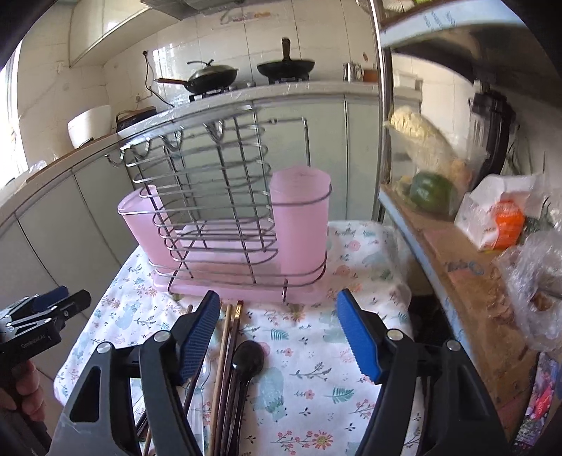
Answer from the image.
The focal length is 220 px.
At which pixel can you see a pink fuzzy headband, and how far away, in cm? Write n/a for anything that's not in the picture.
n/a
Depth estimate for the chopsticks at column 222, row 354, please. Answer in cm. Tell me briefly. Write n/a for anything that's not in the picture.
22.6 centimeters, roughly.
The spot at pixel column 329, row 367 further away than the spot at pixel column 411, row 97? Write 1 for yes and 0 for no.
0
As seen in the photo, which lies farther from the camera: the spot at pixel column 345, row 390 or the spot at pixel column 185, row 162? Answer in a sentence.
My answer is the spot at pixel column 185, row 162.
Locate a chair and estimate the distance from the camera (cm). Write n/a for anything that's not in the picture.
n/a
